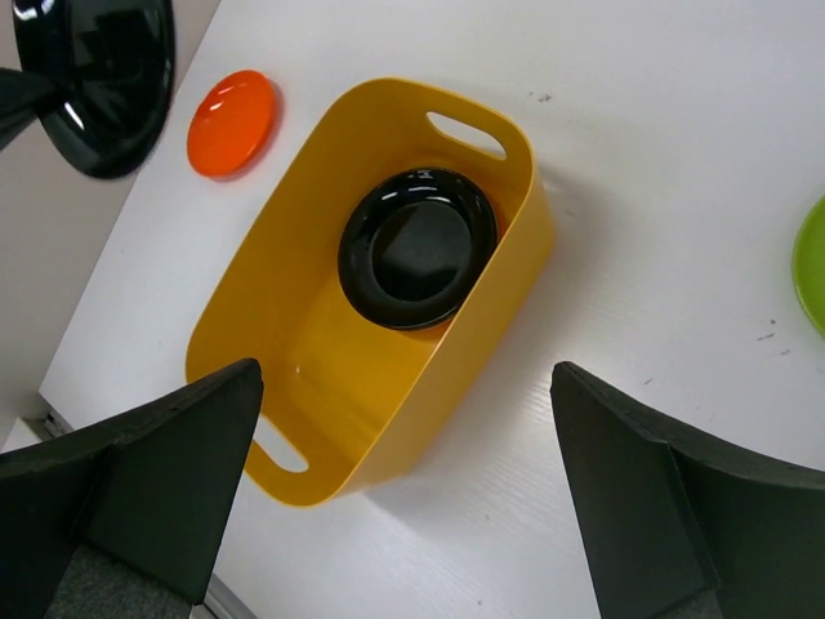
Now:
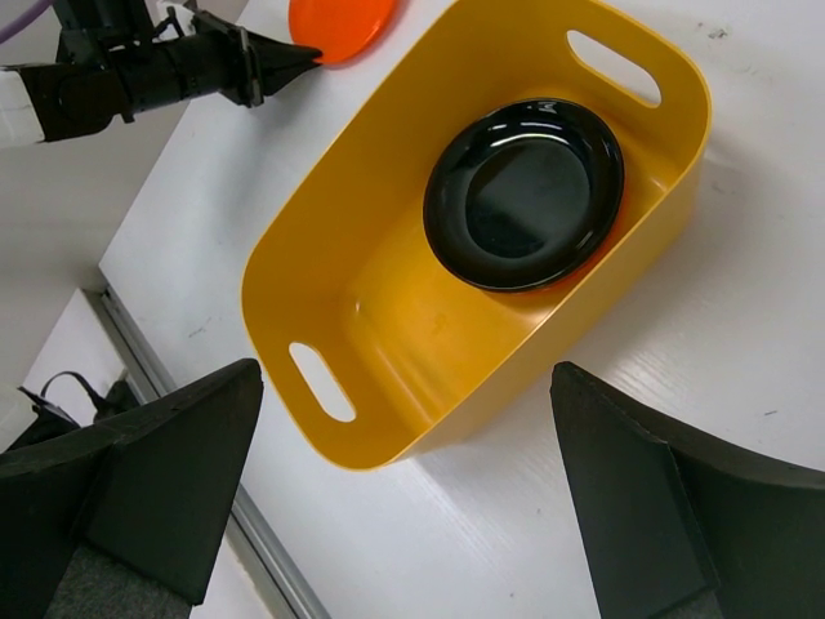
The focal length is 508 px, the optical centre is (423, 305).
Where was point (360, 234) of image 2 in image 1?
[288, 306]
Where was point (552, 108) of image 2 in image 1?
[429, 175]
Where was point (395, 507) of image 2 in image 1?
[361, 550]
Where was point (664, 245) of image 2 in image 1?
[537, 265]
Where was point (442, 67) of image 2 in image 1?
[332, 156]
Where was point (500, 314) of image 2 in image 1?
[422, 351]
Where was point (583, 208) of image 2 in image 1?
[469, 248]
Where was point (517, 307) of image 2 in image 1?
[434, 342]
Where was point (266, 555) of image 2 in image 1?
out of view
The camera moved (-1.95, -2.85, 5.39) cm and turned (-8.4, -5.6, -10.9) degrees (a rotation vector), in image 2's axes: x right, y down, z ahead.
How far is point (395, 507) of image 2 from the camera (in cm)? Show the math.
In image 1: (361, 550)
Lens distortion: small
With the camera's turn undone = (361, 550) rotated by (8.4, 5.6, 10.9) degrees = (377, 452)
Shift in y = 452 - 507 = -55 px
Pixels from centre = 452 - 305 = 147 px
Depth = (focal length * move down - pixels from centre * move ahead) / shift = (508 * (-2.85) - 147 * 5.39) / (-55) = (-1447.8 - 792.33) / (-55) = -2240.13 / (-55) = 40.7 cm
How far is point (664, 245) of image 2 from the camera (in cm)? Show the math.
In image 1: (537, 265)
Lens distortion: small
With the camera's turn undone = (537, 265) rotated by (8.4, 5.6, 10.9) degrees = (606, 215)
Shift in x = 606 - 664 = -58 px
Pixels from centre = 606 - 423 = 183 px
Depth = (focal length * move right - pixels from centre * move ahead) / shift = (508 * (-1.95) - 183 * 5.39) / (-58) = (-990.6 - 986.37) / (-58) = -1976.97 / (-58) = 34.1 cm
